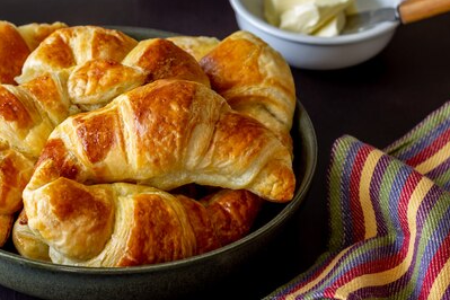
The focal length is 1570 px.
Input: Checking: how far is the dark green ceramic bowl located at (x=97, y=278) from the croissant located at (x=148, y=159) (inches)? Reply in plain English.
Output: ~2.5 in
Input: What distance separates the stack of croissants from the camera (inches)? Reply in plain English.
Output: Roughly 30.7 in.
Input: Please compute the straight-line distance between the stack of croissants located at (x=109, y=140) and the spot at (x=428, y=230). Measure in inches. Reply in plain English.
Output: Roughly 6.7 in.
Input: How far is the spot at (x=372, y=200) from where the picture was taken (inches)? Reply in plain English.
Output: It's roughly 32.8 in from the lens.
Input: Can you tell how far the dark green ceramic bowl located at (x=97, y=278) is from the camera (inches)? Reply in plain English.
Output: It's 30.0 in away.
